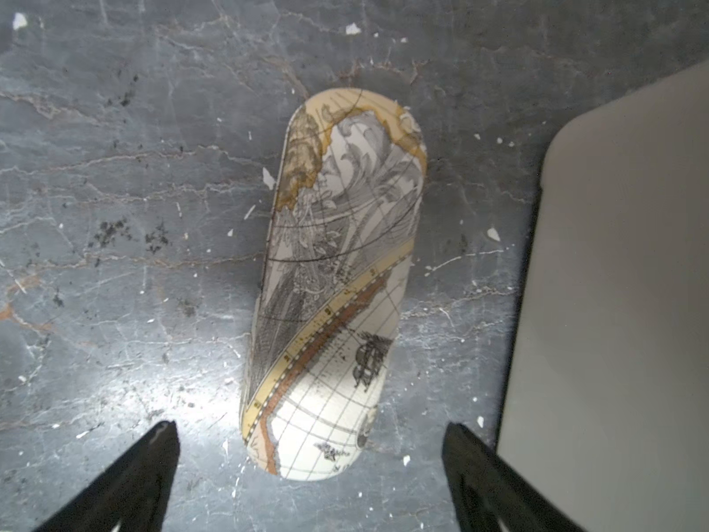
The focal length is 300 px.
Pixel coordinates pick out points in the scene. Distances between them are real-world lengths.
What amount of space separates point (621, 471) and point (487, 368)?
0.210 ft

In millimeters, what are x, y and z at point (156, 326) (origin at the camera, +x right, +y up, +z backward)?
(-94, -27, -130)

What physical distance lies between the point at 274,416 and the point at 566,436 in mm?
136

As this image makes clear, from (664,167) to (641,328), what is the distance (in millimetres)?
57

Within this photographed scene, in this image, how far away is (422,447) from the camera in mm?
182

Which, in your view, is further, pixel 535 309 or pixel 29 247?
pixel 535 309

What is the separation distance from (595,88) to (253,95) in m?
0.184

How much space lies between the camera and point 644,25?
7.34 inches

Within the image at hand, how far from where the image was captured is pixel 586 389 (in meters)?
0.147

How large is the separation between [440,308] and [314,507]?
127 mm

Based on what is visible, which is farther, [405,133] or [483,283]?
[483,283]

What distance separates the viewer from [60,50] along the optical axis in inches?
4.15

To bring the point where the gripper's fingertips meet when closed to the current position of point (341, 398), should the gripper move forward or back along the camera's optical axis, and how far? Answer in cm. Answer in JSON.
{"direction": "forward", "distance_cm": 2.7}

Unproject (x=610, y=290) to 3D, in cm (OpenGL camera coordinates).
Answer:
(10.6, -1.0, -14.1)

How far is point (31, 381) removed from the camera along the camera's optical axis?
0.117 m

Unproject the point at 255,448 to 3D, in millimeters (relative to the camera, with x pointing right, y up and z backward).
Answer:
(-41, -69, -116)

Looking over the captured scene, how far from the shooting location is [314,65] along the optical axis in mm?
136

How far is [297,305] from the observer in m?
0.113

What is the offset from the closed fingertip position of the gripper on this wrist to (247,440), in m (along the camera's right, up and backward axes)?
(-0.032, -0.015, -0.022)

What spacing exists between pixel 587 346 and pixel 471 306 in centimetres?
5.0

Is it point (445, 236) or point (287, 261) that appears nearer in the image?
point (287, 261)

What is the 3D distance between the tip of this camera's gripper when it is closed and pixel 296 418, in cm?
2.7

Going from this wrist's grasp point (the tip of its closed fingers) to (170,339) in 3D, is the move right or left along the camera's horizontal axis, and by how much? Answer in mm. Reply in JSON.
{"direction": "left", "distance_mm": 76}

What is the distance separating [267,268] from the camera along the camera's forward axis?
119mm

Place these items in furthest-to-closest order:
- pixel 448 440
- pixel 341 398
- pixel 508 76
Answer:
1. pixel 508 76
2. pixel 341 398
3. pixel 448 440

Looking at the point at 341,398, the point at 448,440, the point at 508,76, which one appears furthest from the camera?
the point at 508,76

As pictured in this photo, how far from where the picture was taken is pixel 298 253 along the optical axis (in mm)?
113
